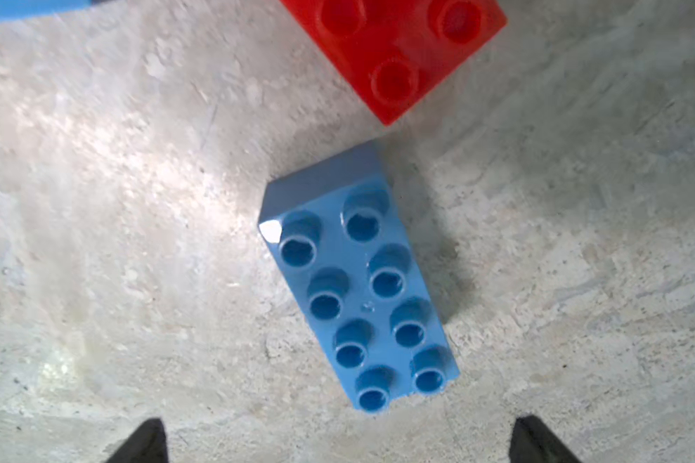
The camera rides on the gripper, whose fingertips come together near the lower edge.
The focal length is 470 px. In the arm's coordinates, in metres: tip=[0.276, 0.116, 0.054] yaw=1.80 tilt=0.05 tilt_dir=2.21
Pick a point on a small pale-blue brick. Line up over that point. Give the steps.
Small pale-blue brick: at (364, 298)
Spot straight below the gripper: (330, 343)
Gap right in the picture ≈ 0.008 m
Gap up in the picture ≈ 0.009 m
Picture right, in the arm's axes = (cos(yaw), sin(yaw)) = (cos(1.80), sin(1.80)) = (-0.227, 0.974)
Picture up, in the arm's axes = (-sin(yaw), cos(yaw)) = (-0.974, -0.227)
Move = gap right × picture right + gap up × picture up = 0.008 × (-0.227, 0.974) + 0.009 × (-0.974, -0.227) = (-0.011, 0.006) m
New position = tip + move = (0.276, 0.116) + (-0.011, 0.006) = (0.265, 0.122) m
Length of the move = √((-0.011)² + 0.006²) = 0.013 m
Lined up before the move (within 0.02 m)? 0.013 < 0.02, so yes
